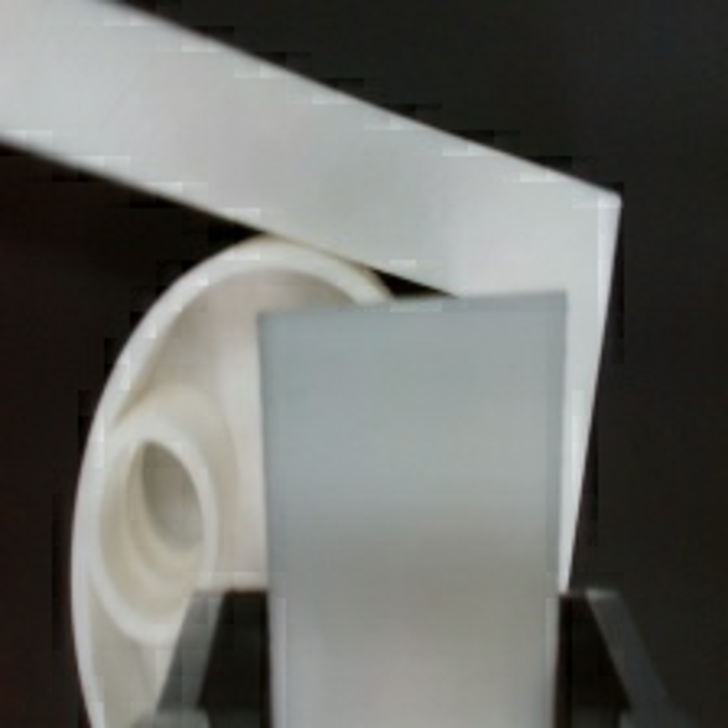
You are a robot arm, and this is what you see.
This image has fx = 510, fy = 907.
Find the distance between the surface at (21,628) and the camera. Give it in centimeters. 15.5 cm.
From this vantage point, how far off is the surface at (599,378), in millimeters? 157 mm.
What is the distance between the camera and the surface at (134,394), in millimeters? 125 mm.
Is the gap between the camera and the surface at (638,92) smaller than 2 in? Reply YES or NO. NO.
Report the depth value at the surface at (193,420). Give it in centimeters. 12.7 cm.
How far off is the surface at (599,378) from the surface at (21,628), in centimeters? 18.1 cm.
